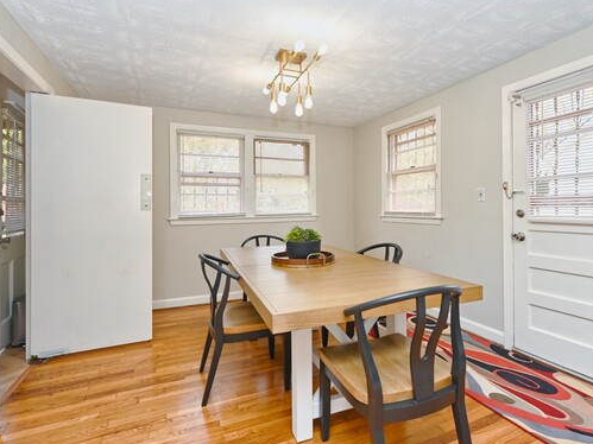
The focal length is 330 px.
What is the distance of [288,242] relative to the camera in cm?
226

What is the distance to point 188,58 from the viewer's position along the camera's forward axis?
263 centimetres

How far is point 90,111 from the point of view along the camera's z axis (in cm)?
272

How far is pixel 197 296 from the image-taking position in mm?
4144

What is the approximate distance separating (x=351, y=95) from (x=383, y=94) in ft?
1.11

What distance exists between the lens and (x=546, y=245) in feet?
7.89

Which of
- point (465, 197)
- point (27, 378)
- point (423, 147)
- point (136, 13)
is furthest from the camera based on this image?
point (423, 147)

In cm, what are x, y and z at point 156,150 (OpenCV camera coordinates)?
(-163, -85, 392)

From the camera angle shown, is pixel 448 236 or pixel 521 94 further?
pixel 448 236

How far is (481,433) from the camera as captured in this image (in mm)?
1697

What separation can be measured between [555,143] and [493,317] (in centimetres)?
150

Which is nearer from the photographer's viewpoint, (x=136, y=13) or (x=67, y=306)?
(x=136, y=13)

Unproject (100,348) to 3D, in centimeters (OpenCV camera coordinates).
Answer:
(-162, 105, 287)

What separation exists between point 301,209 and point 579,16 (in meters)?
3.39

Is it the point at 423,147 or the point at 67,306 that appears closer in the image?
the point at 67,306

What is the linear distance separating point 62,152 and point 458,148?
343 cm

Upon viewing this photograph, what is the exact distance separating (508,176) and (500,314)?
1.16m

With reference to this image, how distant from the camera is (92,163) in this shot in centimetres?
275

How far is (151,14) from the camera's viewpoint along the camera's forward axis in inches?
80.0

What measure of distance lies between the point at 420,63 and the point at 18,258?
404 cm

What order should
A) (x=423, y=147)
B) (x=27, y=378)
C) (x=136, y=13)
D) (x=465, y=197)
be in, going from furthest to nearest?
(x=423, y=147) > (x=465, y=197) > (x=27, y=378) > (x=136, y=13)

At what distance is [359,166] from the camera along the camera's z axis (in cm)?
473

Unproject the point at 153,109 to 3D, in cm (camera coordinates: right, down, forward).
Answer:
(-165, -131, 389)
